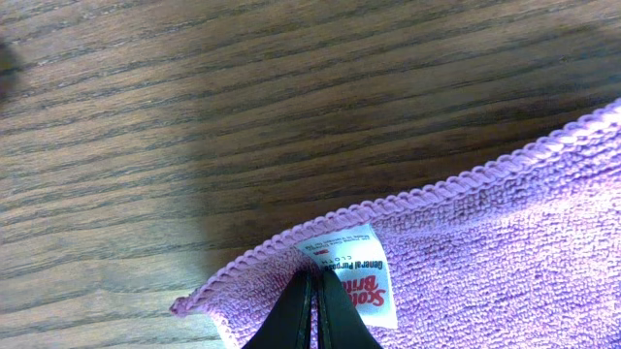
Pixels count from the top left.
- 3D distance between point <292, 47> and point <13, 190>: 9.6 cm
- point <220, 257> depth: 9.8 cm
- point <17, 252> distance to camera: 10.0 cm
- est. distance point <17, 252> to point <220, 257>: 6.6 cm
